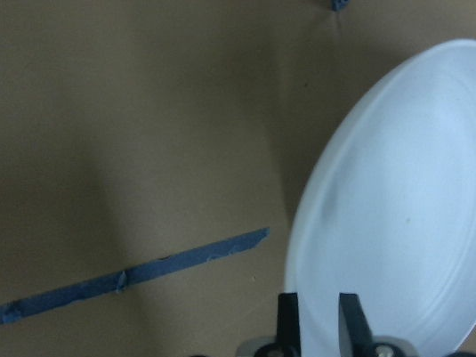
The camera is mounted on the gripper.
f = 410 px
Query: Determine how far the end effector tips are from the plate located at (407,220).
Result: Estimated at 10.7 cm.
